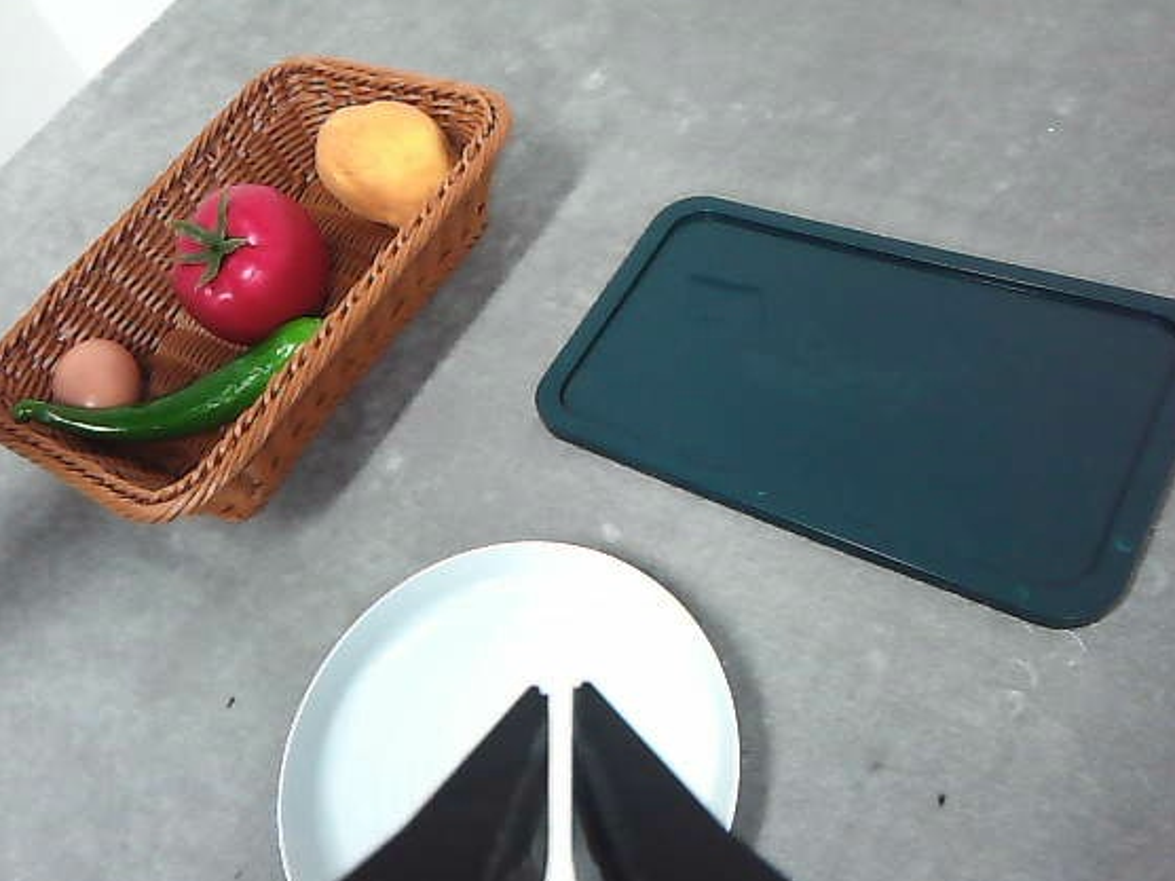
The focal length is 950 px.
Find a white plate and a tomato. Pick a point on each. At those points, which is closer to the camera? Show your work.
White plate: at (436, 704), depth ≈ 40.1 cm
Tomato: at (254, 265), depth ≈ 49.0 cm
Depths: 40.1 < 49.0
Closer to the camera: white plate
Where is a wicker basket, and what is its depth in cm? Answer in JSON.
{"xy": [436, 205], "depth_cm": 47.8}
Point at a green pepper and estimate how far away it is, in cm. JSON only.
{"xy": [182, 402], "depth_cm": 49.0}
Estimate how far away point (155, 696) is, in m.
0.446
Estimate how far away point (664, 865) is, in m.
0.079
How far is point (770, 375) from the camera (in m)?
0.448
